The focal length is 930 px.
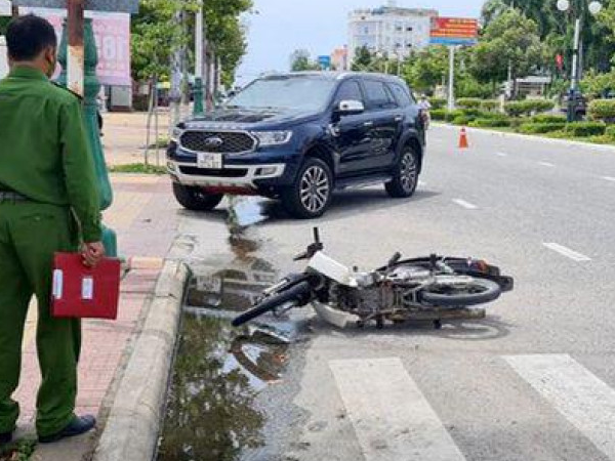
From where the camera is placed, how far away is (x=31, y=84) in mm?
3927

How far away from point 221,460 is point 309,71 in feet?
33.1

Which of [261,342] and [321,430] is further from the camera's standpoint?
[261,342]

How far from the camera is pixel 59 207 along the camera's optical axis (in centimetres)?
402

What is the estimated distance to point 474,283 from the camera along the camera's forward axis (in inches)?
276

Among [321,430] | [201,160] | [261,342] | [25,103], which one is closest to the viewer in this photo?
[25,103]

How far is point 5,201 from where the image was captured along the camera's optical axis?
13.0 feet

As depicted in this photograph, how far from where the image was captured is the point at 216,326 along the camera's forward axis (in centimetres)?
696

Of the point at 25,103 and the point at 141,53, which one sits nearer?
the point at 25,103

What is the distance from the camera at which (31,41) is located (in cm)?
397

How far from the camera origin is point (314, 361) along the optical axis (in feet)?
20.0

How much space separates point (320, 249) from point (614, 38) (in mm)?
32752

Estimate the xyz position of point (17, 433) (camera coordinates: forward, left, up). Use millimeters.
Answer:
(4325, 1341, -942)

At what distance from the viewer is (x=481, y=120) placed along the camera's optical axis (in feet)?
158

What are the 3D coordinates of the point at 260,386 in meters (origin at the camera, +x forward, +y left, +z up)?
(5.59, 0.28, -0.94)

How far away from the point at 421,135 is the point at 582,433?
10.6 meters

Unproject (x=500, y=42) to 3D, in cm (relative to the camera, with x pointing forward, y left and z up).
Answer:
(6106, -1268, 1234)

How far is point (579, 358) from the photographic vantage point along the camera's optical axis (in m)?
6.17

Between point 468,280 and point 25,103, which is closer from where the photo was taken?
point 25,103

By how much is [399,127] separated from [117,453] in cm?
1074

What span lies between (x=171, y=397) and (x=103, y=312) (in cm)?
149

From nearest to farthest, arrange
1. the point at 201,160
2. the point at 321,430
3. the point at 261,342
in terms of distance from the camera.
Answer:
the point at 321,430 → the point at 261,342 → the point at 201,160

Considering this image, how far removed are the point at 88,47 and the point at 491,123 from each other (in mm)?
41605
